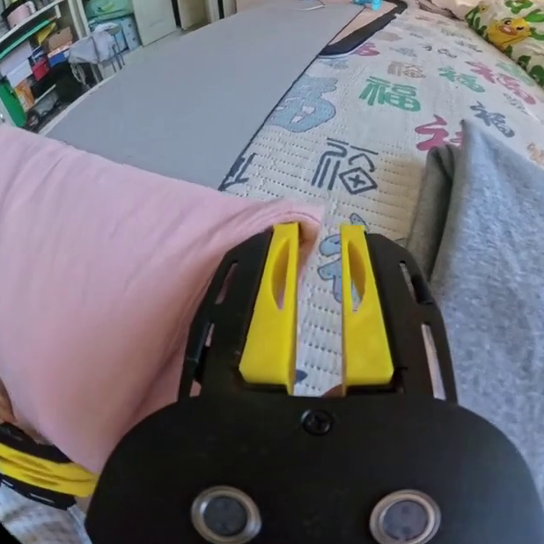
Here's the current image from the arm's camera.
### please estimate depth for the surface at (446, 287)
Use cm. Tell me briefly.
Maybe 15.3 centimeters.

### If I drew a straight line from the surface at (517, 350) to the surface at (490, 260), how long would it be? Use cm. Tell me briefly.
~7.5 centimeters

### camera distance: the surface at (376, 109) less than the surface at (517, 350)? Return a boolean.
false

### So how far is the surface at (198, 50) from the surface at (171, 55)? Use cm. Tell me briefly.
I'd say 7.3 centimeters.

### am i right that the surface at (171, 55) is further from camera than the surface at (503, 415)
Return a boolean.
true

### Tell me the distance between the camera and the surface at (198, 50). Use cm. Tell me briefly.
I'd say 42.7 centimeters.

